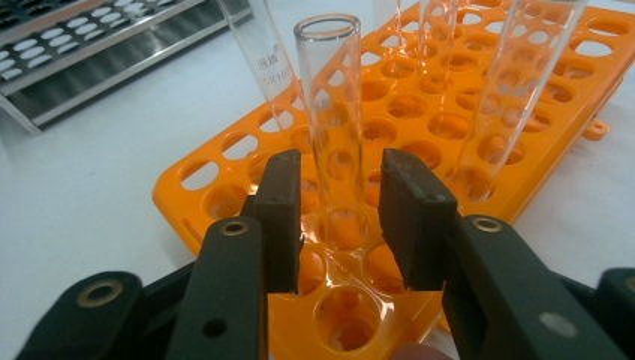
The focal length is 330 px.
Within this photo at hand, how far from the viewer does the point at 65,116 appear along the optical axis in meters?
0.280

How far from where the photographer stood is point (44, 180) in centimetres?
23.1

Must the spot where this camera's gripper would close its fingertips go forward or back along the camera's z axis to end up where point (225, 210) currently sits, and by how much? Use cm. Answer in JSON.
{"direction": "forward", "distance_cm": 2.4}

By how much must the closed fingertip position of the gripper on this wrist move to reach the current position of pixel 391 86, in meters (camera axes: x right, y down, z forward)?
(0.029, -0.054, 0.052)

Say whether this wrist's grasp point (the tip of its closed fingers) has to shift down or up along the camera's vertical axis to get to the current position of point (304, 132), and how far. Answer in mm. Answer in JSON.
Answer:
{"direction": "up", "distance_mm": 28}

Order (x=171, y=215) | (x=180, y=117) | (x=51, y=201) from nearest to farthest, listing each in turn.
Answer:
(x=171, y=215) < (x=51, y=201) < (x=180, y=117)

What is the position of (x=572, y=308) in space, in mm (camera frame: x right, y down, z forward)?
(39, 20, 50)

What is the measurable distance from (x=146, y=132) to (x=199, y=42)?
0.131m

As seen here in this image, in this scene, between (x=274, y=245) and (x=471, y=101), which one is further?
(x=471, y=101)

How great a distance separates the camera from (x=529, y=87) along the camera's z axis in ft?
0.284

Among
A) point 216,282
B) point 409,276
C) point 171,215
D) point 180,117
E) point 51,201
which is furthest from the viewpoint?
point 180,117

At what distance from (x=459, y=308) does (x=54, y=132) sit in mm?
323

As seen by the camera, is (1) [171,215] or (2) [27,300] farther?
(2) [27,300]

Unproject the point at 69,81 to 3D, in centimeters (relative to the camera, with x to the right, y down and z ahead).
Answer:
(-21.0, -8.3, 27.4)

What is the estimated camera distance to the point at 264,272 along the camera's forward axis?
0.213ft

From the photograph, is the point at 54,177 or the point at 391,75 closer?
the point at 391,75

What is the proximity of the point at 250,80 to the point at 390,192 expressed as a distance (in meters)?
0.220

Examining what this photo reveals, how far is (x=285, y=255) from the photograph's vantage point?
7.5cm

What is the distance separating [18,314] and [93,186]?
83 mm

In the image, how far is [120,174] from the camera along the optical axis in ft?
0.737

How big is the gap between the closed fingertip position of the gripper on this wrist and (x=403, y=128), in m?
0.052

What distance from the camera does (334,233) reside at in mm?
114

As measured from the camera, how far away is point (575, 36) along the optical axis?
17.1 centimetres

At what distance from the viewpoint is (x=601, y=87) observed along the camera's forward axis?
0.143 m

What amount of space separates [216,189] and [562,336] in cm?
12.1

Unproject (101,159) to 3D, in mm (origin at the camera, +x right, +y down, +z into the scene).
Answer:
(-158, -15, 237)
